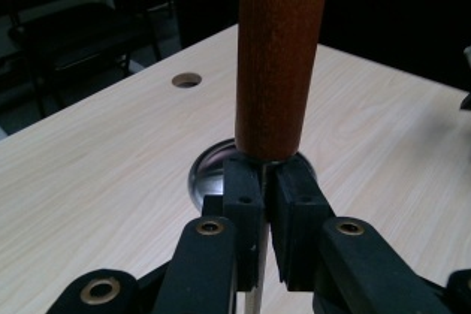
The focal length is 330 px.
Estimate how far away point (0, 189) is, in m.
0.375
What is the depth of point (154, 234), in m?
0.332
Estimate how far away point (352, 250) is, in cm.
6.7
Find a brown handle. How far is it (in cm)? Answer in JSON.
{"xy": [280, 23], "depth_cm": 7.2}
